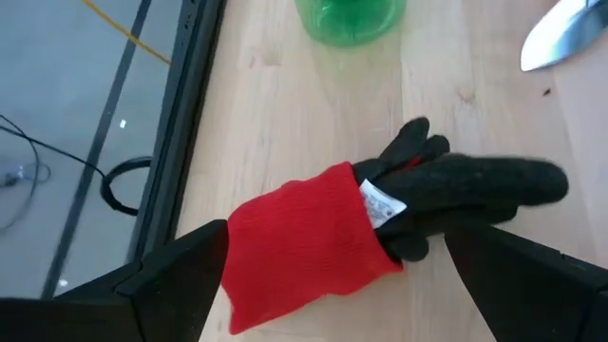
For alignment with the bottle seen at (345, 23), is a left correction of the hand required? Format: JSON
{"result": false}
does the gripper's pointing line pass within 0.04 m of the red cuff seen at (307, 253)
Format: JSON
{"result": true}
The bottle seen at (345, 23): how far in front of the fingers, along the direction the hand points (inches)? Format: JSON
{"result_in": 6.5}
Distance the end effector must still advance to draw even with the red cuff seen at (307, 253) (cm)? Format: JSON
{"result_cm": 1.9}
